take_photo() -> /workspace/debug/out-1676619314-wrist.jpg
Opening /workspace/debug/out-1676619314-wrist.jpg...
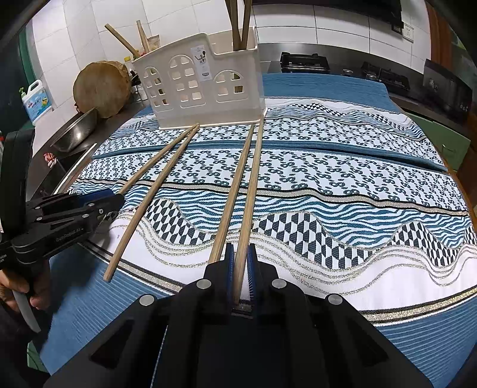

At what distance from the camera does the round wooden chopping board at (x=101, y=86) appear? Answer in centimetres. around 50.7 cm
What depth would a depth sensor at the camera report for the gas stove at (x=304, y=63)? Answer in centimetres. around 56.8 cm
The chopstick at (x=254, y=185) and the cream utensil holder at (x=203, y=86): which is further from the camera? the cream utensil holder
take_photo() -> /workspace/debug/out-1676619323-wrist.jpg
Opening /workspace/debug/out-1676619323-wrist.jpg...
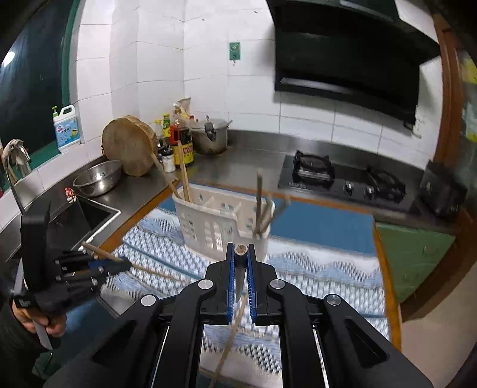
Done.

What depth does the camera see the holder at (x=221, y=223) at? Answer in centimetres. around 31.6 cm
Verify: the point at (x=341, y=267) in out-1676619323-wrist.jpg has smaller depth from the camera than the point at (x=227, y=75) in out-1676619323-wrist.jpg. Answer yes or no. yes
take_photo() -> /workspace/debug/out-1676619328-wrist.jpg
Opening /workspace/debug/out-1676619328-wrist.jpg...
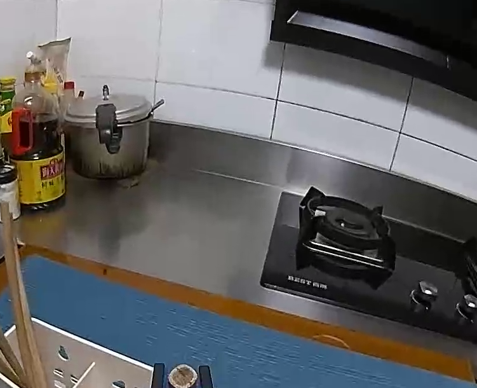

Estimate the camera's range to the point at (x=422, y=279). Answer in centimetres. around 75.3 cm
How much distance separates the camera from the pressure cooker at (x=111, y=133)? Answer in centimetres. around 74.7 cm
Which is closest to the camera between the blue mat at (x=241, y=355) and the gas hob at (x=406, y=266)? the blue mat
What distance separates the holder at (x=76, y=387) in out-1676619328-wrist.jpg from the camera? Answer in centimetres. around 24.1 cm
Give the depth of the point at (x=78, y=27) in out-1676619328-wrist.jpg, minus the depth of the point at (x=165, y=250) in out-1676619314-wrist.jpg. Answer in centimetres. 86.0 cm
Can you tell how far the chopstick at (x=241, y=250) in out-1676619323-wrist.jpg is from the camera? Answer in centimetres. around 11.6 cm
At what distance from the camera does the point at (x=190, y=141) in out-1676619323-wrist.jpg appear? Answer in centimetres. around 87.2 cm
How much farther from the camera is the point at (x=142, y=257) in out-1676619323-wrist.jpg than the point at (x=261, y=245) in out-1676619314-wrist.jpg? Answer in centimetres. 26.0 cm
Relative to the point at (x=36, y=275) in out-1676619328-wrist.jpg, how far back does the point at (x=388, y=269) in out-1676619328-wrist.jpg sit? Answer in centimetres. around 23.7 cm
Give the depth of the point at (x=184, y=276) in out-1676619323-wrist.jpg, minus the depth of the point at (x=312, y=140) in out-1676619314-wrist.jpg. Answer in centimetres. 16.5 cm
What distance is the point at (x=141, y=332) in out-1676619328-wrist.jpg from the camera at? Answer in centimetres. around 45.0 cm
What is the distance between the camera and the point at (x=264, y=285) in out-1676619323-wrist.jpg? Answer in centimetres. around 8.1 cm
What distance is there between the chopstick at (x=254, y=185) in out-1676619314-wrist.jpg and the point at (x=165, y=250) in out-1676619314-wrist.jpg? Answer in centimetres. around 9.7 cm
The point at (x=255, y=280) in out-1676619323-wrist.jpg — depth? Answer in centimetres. around 8.5 cm
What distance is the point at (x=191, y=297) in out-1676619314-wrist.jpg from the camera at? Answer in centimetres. around 6.8 cm
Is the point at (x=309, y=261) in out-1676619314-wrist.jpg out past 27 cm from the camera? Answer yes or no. no
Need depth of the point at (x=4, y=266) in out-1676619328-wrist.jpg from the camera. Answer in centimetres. around 55.1 cm
